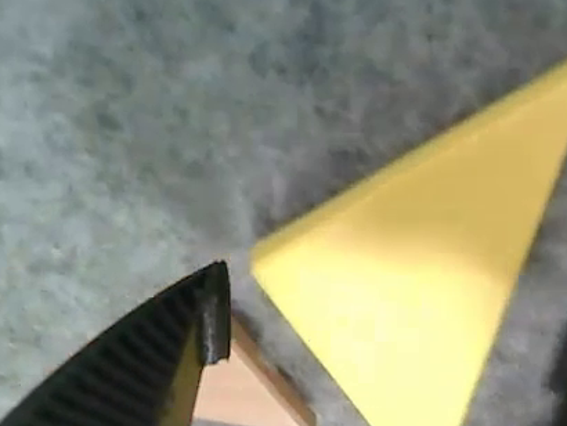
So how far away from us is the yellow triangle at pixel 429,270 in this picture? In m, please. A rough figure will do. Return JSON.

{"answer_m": 0.12}

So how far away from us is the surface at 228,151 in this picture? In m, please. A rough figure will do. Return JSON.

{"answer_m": 0.12}

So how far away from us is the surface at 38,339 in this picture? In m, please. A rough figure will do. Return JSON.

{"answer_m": 0.15}

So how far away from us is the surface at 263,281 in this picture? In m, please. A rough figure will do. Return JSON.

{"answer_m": 0.12}

